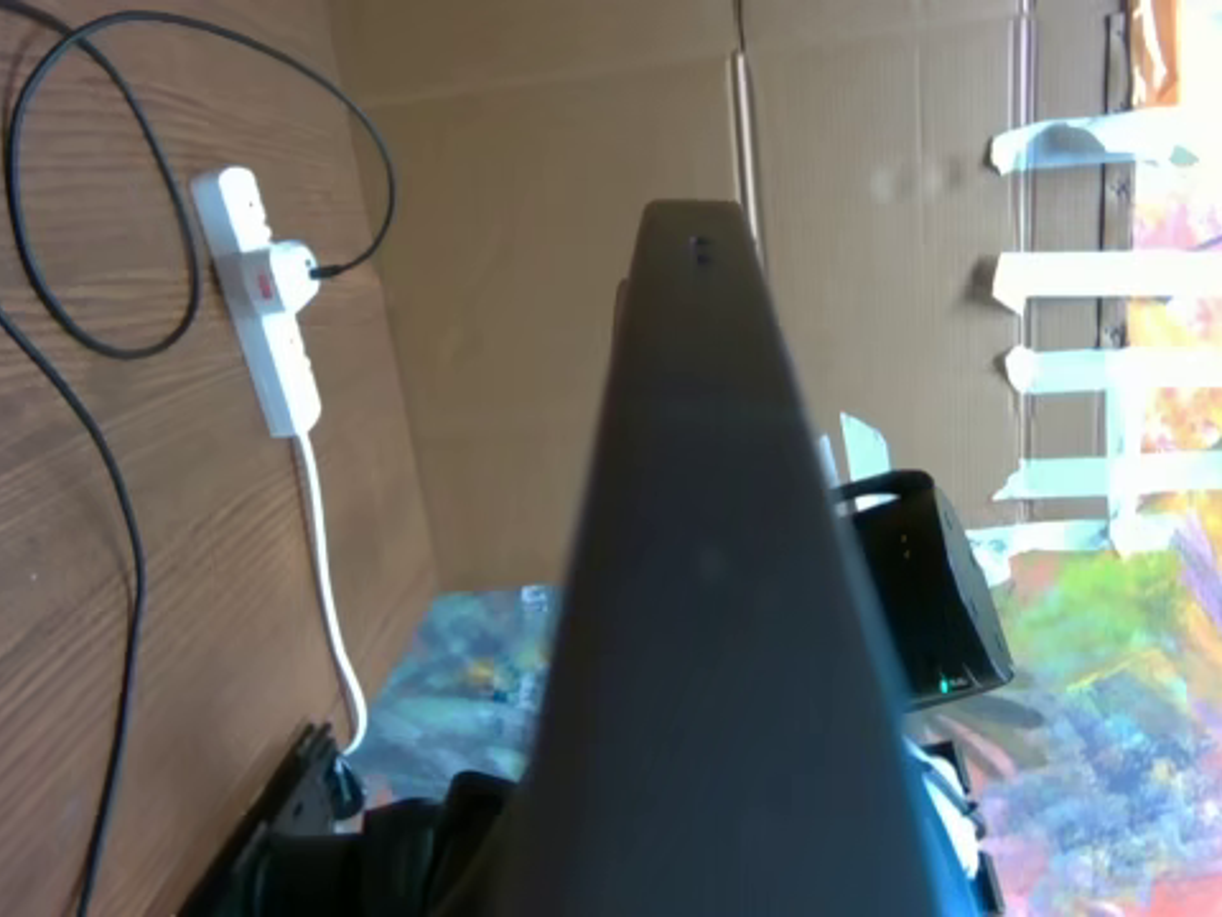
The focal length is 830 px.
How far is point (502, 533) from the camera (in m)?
1.084
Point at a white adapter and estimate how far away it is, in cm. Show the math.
Pixel: (263, 268)
Opposite edges: (231, 166), (317, 419)
Apparent span = sqrt((317 - 231)^2 + (419 - 166)^2) = 267 px
Physical span: about 20.7 cm
Distance from the camera = focal length * physical span / apparent span = 830 * 20.7 / 267 = 64.3 cm
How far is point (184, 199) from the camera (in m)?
0.582
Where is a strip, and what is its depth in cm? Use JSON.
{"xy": [1088, 276], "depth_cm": 96.7}
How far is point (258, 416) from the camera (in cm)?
65.4
